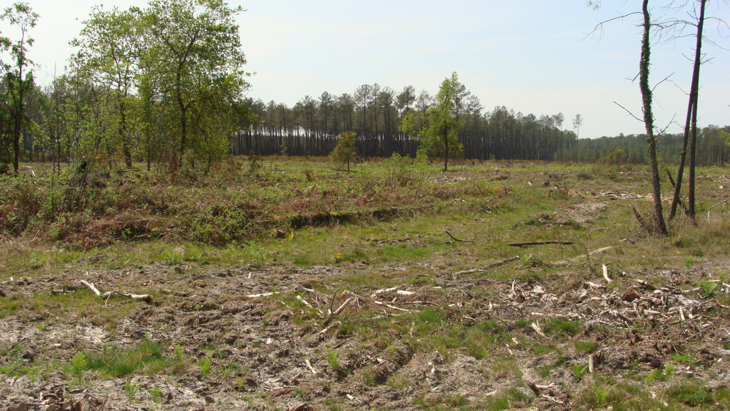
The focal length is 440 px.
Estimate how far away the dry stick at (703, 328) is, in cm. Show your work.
Edge pixels: (681, 343), (711, 322)
Physical span ≈ 41.8 cm
Span in the image = √((711 - 681)² + (343 - 322)²) = 37 px
Distance from the camera = focal length · physical span / span in the image = 440 · 41.8 / 37 = 497.1 cm
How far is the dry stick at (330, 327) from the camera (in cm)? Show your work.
Edge pixels: (318, 333), (340, 321)
Physical span ≈ 32.7 cm
Span in the image = √((340 - 318)² + (333 - 321)²) = 25 px
Distance from the camera = focal length · physical span / span in the image = 440 · 32.7 / 25 = 575.5 cm
